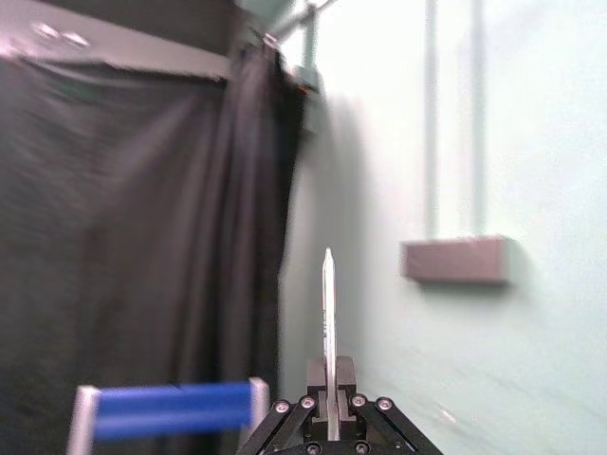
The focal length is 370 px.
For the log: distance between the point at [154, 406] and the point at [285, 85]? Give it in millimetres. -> 1101mm
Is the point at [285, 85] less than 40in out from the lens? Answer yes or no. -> no
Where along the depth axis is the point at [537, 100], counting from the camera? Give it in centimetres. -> 68.1cm
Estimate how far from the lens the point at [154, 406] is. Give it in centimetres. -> 60.9cm
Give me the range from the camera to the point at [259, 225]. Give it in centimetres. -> 106.8cm
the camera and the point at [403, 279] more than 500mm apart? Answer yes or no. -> yes
